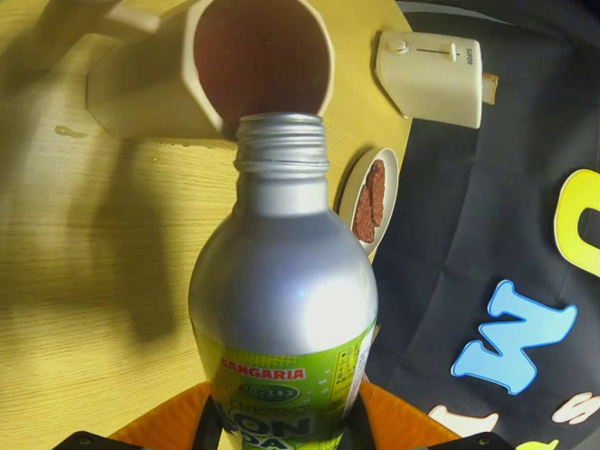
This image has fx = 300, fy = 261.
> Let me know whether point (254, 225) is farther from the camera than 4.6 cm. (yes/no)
Yes
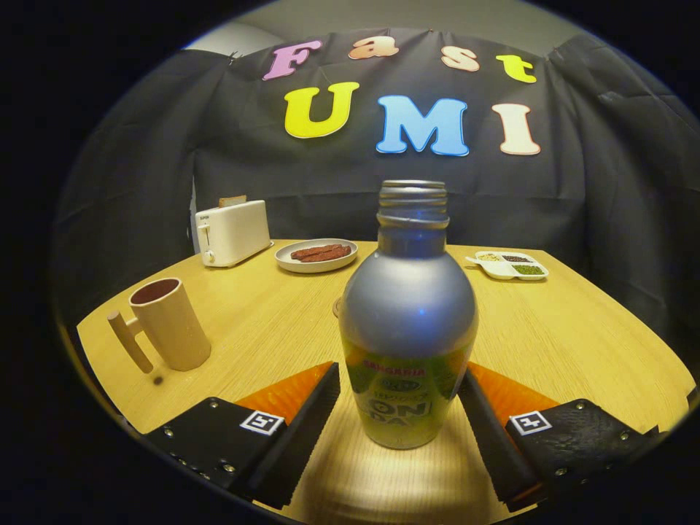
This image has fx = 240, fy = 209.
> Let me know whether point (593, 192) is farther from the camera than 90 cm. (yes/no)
No
